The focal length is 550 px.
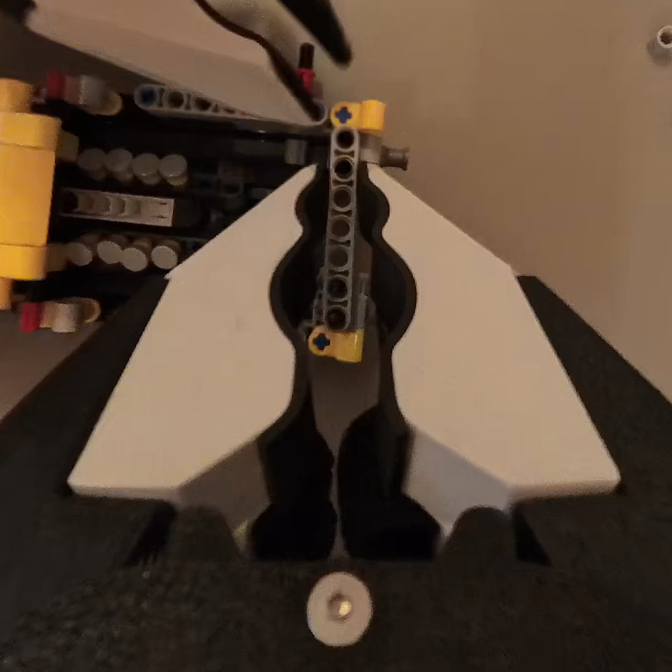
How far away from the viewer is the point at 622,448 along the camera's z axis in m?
0.071

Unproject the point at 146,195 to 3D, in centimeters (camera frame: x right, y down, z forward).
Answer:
(-5.4, -4.2, 15.4)

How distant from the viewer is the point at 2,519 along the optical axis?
67 millimetres

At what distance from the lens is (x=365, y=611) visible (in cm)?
5.7

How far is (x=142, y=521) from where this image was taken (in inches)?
2.61

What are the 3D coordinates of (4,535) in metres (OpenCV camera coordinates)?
(-0.035, 0.020, 0.066)

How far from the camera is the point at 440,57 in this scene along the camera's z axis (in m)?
0.179

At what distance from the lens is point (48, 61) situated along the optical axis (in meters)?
0.187

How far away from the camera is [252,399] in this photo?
0.077 m

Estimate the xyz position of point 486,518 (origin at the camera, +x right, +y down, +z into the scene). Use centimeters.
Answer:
(1.6, 1.8, 6.4)

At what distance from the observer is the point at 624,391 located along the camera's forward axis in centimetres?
7.7

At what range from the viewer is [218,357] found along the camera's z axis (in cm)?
8.3
